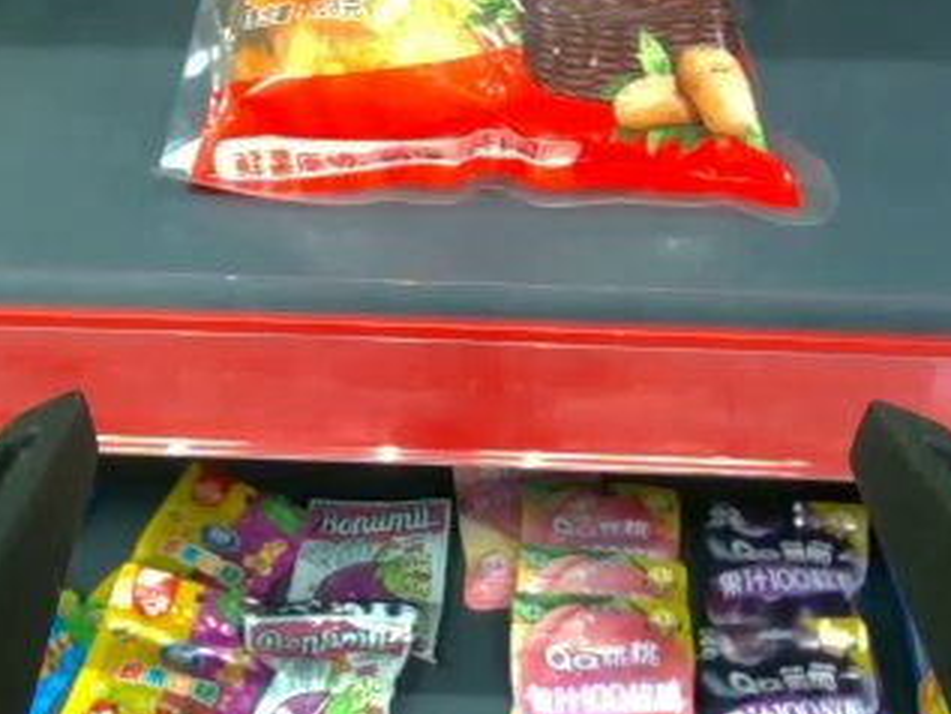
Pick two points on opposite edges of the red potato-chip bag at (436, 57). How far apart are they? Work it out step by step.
Real size ≈ 16.4 cm
Edge pixels: (194, 49), (752, 68)
Size in the image = √((752 − 194)² + (68 − 49)²) = 558 px
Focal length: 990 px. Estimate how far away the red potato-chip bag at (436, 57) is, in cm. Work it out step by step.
Distance = focal length × real size ÷ size in the image = 990 × 16.4 ÷ 558 = 29.1 cm
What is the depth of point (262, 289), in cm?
26.5
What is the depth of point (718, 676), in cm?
63.8
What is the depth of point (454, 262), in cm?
27.0
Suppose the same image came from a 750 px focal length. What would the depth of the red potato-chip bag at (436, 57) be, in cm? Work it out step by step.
Distance = focal length × real size ÷ size in the image = 750 × 16.4 ÷ 558 = 22.0 cm
